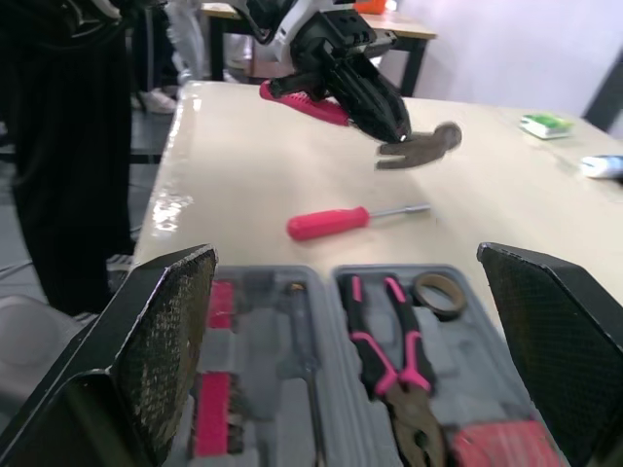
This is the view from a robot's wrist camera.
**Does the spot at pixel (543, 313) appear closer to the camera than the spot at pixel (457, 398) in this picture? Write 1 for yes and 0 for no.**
1

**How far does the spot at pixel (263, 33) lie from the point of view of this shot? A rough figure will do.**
12 in

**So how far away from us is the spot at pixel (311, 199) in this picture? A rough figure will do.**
16 in

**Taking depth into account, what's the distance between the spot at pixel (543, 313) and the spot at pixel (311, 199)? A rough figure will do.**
14 in

